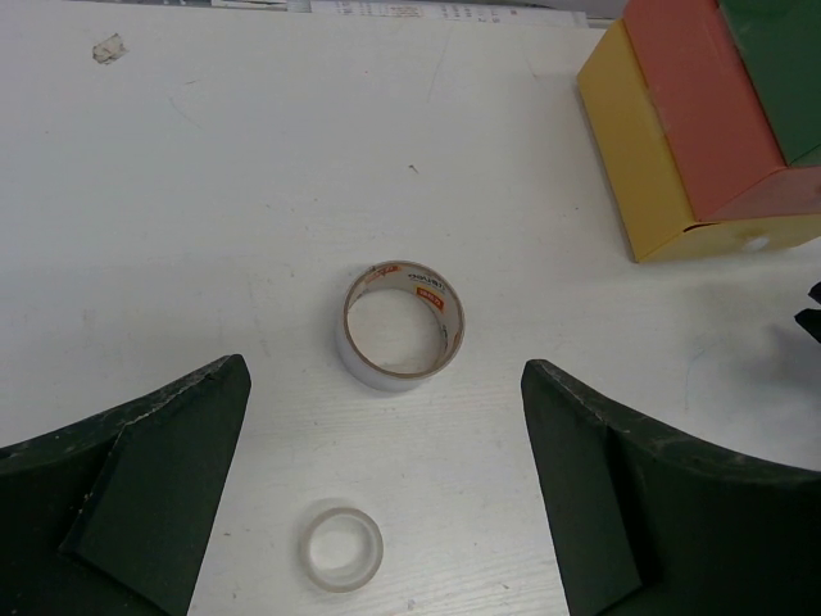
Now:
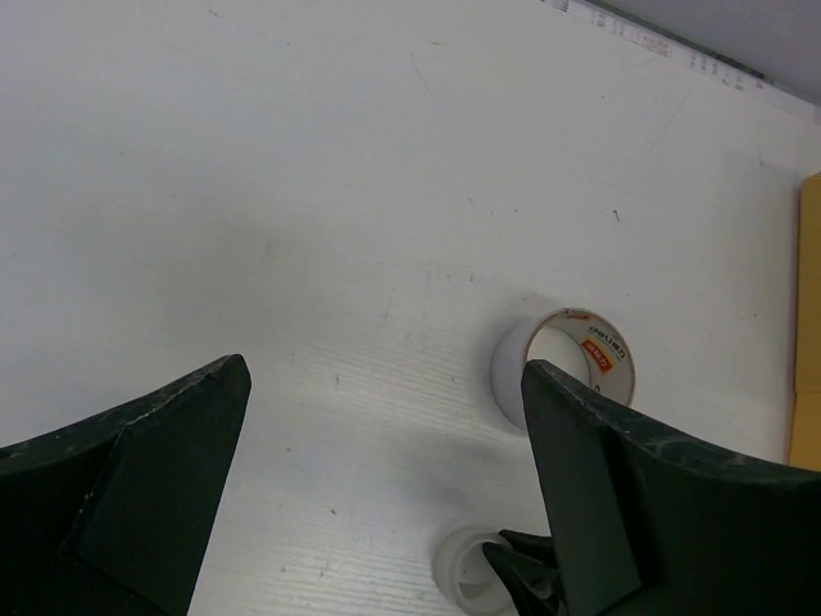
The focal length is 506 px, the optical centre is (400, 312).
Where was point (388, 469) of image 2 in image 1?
[267, 474]
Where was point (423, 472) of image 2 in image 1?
[304, 464]
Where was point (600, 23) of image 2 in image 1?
[347, 10]
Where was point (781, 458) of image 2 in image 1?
[646, 324]
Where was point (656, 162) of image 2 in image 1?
[436, 110]
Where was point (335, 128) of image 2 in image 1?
[118, 190]
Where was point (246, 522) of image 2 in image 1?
hidden
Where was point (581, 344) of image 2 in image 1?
[417, 293]
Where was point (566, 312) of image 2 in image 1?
[373, 270]
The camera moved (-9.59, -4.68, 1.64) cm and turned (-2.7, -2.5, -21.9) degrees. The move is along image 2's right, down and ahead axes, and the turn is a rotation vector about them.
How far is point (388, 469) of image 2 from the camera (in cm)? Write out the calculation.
Match in image 1: (267, 474)
Lens distortion: small
With the camera's turn undone = (267, 474) rotated by (2.7, 2.5, 21.9) degrees = (246, 391)
Shift in x = 246 - 388 = -142 px
Pixels from centre = 246 - 400 = -154 px
Depth = (focal length * move right - pixels from centre * move ahead) / shift = (506 * (-9.59) - (-154) * 1.64) / (-142) = (-4852.54 - (-252.56)) / (-142) = -4599.98 / (-142) = 32.4 cm
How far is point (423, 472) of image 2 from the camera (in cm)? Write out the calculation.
Match in image 1: (304, 464)
Lens distortion: small
With the camera's turn undone = (304, 464) rotated by (2.7, 2.5, 21.9) degrees = (283, 396)
Shift in x = 283 - 423 = -140 px
Pixels from centre = 283 - 400 = -117 px
Depth = (focal length * move right - pixels from centre * move ahead) / shift = (506 * (-9.59) - (-117) * 1.64) / (-140) = (-4852.54 - (-191.88)) / (-140) = -4660.66 / (-140) = 33.3 cm
